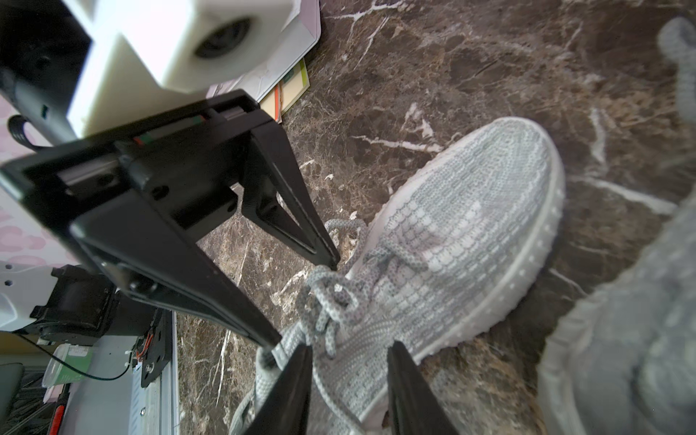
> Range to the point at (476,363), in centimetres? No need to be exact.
14 centimetres
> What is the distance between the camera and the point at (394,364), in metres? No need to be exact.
0.08 metres
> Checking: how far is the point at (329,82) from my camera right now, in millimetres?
335 millimetres
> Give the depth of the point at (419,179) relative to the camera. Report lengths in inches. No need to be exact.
6 inches
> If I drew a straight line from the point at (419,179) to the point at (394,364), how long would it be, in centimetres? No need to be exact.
10 centimetres
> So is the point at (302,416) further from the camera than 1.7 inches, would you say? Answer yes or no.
yes
